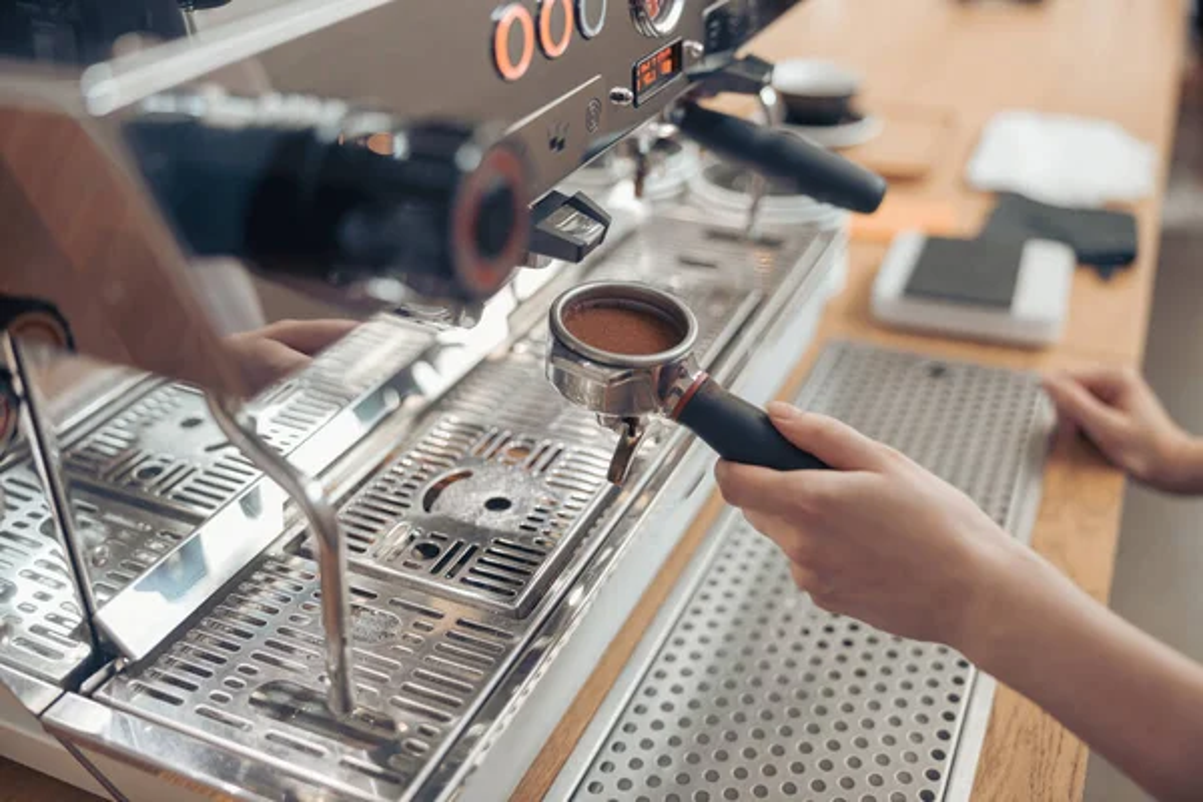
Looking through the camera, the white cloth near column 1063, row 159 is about 72.9 in away.
